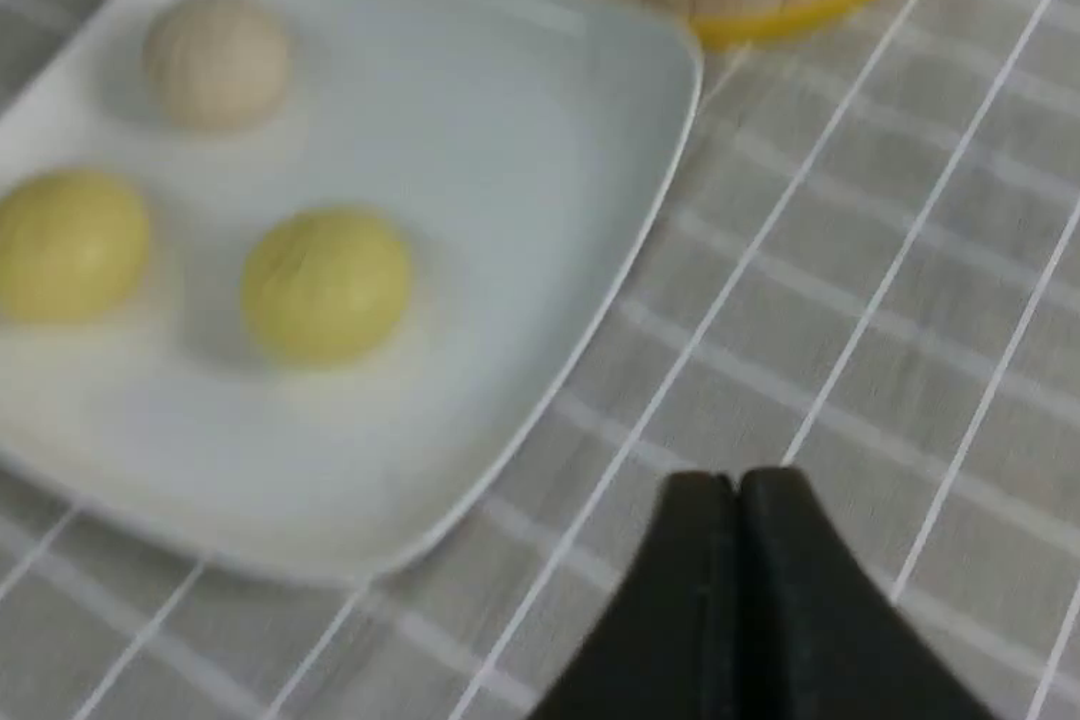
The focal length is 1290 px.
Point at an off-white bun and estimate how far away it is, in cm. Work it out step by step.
Pixel: (216, 47)
Edge pixels: (143, 59), (290, 59)
Apparent size = 290 − 143 = 147 px
Real size ≈ 5.2 cm
Distance = focal length × real size ÷ apparent size = 1290 × 5.2 ÷ 147 = 45.6 cm
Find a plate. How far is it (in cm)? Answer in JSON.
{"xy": [489, 109], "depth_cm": 50.2}
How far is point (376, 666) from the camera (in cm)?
38.5
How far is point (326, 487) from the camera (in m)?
0.415
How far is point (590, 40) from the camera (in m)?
0.511
